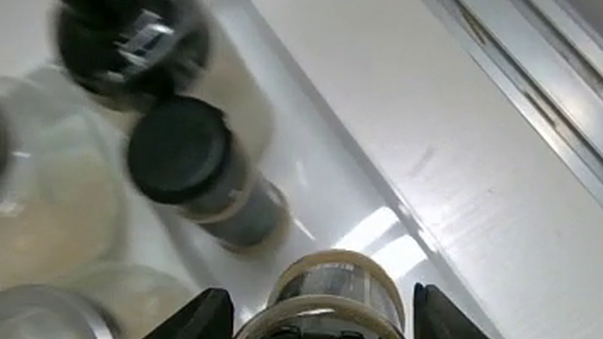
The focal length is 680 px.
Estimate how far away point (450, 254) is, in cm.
32.1
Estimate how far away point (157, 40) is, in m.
0.24
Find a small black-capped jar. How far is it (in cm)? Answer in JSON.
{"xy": [191, 166], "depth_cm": 23.6}
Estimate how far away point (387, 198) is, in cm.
33.4
